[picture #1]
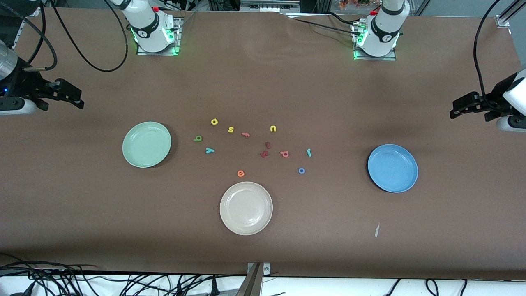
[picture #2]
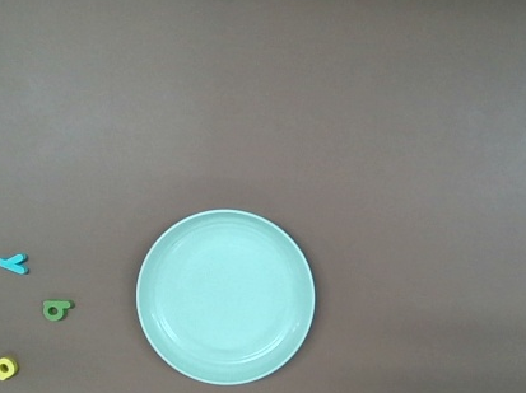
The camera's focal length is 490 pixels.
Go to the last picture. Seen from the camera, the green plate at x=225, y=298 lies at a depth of 57 centimeters.
